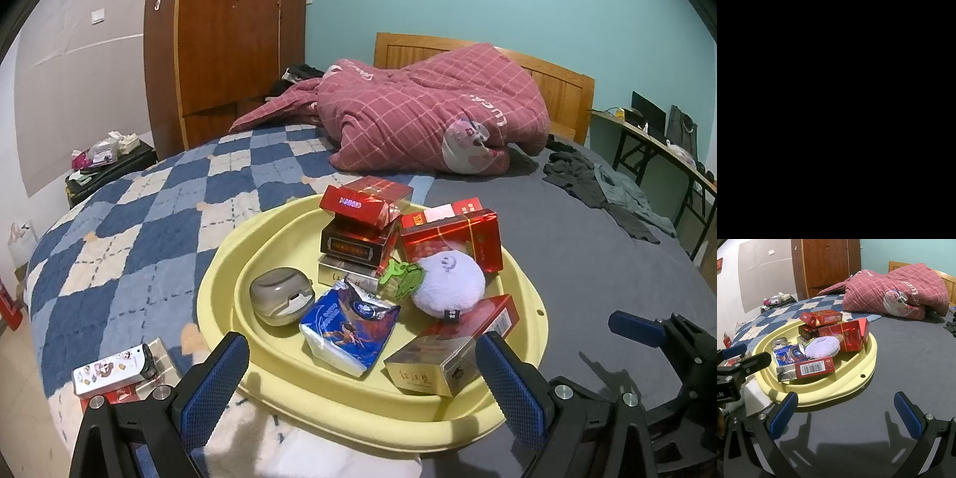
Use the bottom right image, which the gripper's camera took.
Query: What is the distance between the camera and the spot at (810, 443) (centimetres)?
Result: 11.2 cm
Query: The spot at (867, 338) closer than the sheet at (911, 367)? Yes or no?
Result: no
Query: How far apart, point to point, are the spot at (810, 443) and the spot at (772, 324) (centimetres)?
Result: 48.7 cm
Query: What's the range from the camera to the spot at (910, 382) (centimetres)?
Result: 16.6 cm
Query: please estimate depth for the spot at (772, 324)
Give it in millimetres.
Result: 437 mm
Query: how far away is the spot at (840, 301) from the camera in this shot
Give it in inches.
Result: 24.7 in
